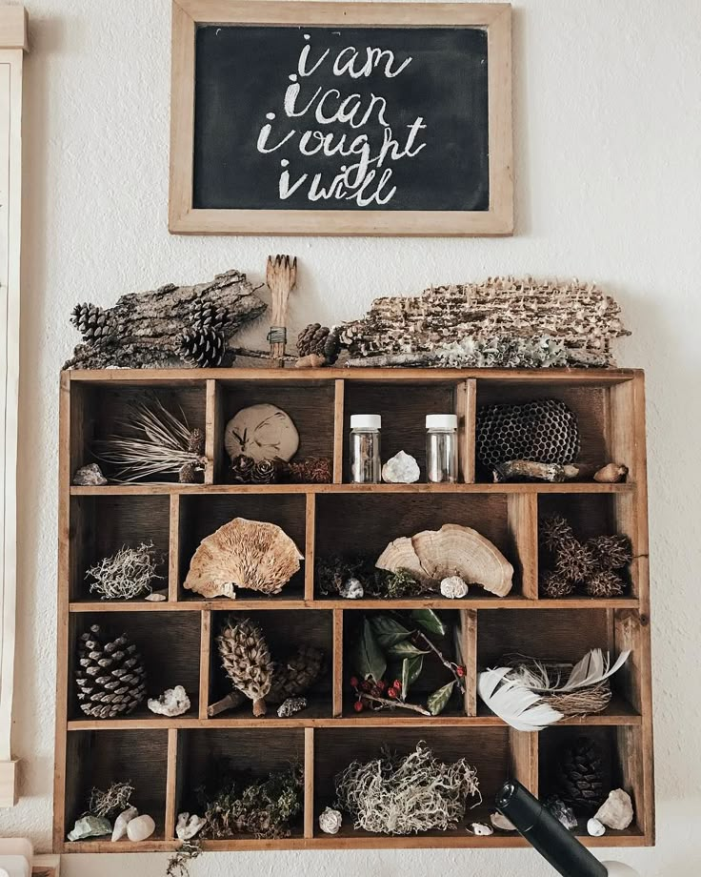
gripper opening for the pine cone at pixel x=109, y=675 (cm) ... 6.9
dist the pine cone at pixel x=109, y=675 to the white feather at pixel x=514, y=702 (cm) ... 39.8
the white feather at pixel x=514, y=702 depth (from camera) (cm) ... 102.3
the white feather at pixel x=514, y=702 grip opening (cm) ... 3.8
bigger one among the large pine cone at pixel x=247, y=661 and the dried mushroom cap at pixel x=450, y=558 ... dried mushroom cap
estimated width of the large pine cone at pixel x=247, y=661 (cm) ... 4.7
